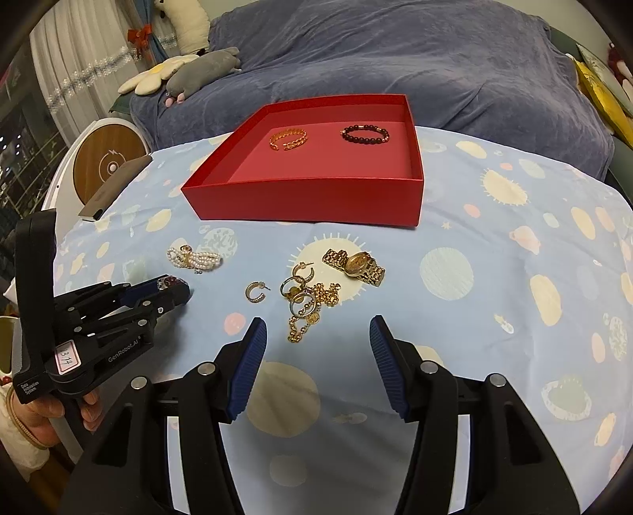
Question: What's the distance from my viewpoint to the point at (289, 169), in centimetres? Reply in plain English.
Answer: From the viewpoint of this photo, the point at (289, 169) is 29.2 cm away.

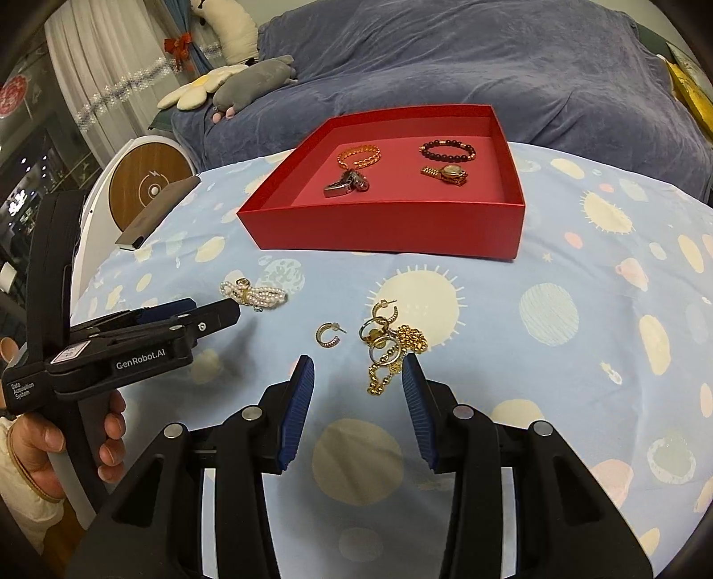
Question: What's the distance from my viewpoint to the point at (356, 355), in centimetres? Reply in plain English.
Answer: From the viewpoint of this photo, the point at (356, 355) is 17.2 cm away.

